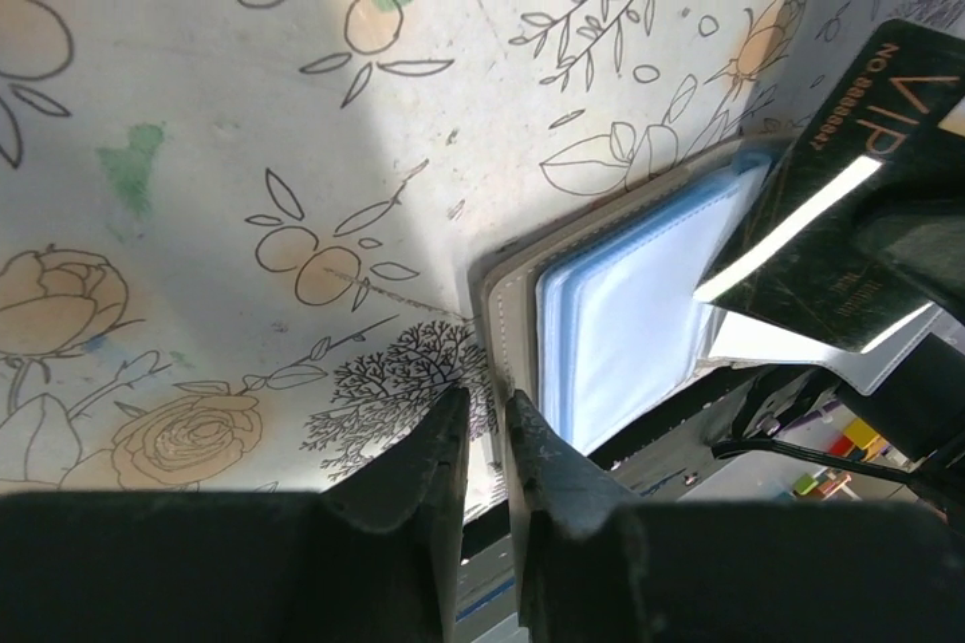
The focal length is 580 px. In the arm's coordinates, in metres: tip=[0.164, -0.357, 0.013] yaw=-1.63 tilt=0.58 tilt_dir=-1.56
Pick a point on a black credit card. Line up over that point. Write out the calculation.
Black credit card: at (933, 123)
Going straight down, the gripper lands at: (474, 388)
Offset right in the picture ~ 0.089 m
Offset up in the picture ~ 0.065 m
Picture right, in the arm's axes = (cos(yaw), sin(yaw)) = (cos(-1.63), sin(-1.63)) = (-0.059, -0.998)
Picture up, in the arm's axes = (-sin(yaw), cos(yaw)) = (0.998, -0.059)
Move = offset right * picture right + offset up * picture up = 0.089 * (-0.059, -0.998) + 0.065 * (0.998, -0.059) = (0.060, -0.093) m
Target = tip + move = (0.164, -0.357) + (0.060, -0.093) = (0.224, -0.450) m
Distance to move = sqrt(0.060**2 + (-0.093)**2) = 0.111 m
Lined up to begin with (within 0.02 m)? 0.111 >= 0.02, so no
